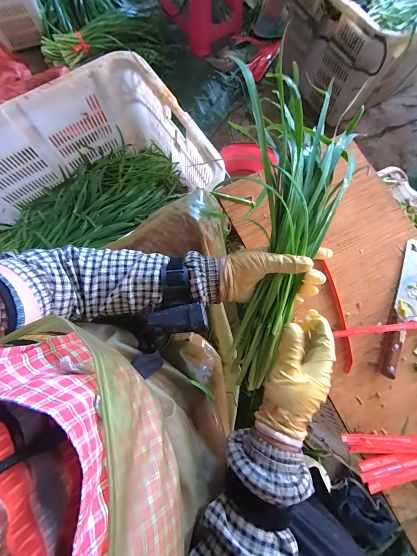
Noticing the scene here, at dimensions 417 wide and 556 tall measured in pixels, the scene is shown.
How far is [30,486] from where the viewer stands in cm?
14.4

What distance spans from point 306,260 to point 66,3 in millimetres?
1531

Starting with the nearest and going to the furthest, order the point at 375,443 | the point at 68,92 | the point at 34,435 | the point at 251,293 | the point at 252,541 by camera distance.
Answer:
1. the point at 34,435
2. the point at 252,541
3. the point at 251,293
4. the point at 375,443
5. the point at 68,92

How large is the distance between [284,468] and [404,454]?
319 millimetres

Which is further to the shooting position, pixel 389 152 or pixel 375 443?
pixel 389 152

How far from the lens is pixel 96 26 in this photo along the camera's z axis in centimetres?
92.7

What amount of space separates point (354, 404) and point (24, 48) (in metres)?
1.651

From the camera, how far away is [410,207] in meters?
0.542

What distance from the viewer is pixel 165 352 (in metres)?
0.378

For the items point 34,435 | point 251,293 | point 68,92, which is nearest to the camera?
point 34,435

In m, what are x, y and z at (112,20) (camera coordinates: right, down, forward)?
(-0.363, -0.971, 0.942)

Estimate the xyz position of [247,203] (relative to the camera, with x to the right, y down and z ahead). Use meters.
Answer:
(0.082, -0.156, 0.525)

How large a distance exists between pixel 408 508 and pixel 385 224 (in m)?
0.505

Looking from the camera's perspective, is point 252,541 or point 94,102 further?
point 94,102

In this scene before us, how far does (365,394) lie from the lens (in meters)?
0.449

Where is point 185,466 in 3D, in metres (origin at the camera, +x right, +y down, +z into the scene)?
(-0.025, 0.207, 0.274)

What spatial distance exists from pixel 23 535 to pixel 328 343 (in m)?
0.303

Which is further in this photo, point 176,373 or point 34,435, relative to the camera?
point 176,373

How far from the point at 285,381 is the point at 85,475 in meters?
0.207

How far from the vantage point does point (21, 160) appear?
692 mm

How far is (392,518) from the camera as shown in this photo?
660 millimetres

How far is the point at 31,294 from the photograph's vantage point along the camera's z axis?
0.257m

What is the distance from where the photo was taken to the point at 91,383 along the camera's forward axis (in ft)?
0.583
